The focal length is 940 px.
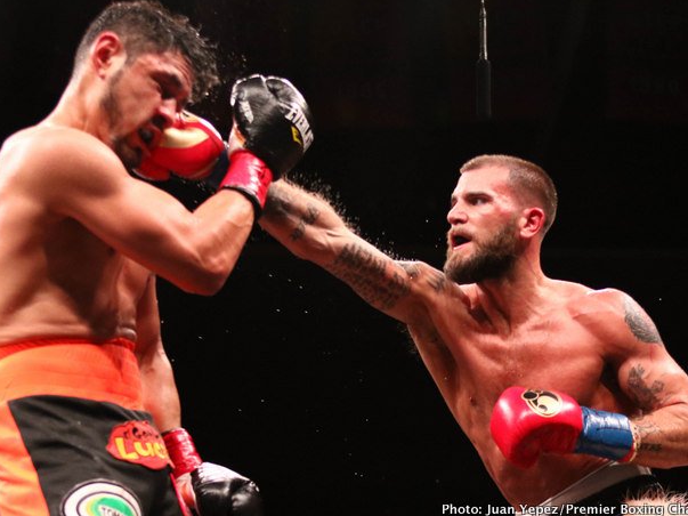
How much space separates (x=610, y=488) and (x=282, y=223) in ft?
3.20

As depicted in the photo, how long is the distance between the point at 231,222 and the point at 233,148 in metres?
0.24

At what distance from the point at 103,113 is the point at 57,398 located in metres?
0.47

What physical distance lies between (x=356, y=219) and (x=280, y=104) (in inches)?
100.0

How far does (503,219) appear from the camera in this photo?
2448 mm

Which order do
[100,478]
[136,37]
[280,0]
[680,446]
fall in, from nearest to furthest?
1. [100,478]
2. [136,37]
3. [680,446]
4. [280,0]

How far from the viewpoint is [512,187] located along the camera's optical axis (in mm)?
2503

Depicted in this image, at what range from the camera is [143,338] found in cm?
175

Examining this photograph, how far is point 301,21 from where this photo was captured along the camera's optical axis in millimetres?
4325

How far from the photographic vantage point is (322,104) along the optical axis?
14.1ft

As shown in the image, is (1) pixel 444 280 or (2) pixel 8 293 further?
(1) pixel 444 280

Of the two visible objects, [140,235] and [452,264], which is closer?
[140,235]

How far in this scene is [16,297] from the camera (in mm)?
1354

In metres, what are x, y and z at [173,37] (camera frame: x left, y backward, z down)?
(0.29, -1.60, -0.38)

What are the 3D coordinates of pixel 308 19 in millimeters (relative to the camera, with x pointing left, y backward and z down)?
(164, -4340, -1102)

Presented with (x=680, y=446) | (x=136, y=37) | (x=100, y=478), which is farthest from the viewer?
(x=680, y=446)

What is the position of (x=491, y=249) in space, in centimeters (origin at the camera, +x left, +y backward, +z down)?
(-38, -241, -2)

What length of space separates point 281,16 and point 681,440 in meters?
2.85

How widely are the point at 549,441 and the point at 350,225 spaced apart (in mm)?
785

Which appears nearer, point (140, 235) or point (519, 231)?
point (140, 235)

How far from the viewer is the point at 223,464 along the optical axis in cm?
421

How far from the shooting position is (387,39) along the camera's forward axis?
4403 millimetres

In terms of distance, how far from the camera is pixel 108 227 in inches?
53.8
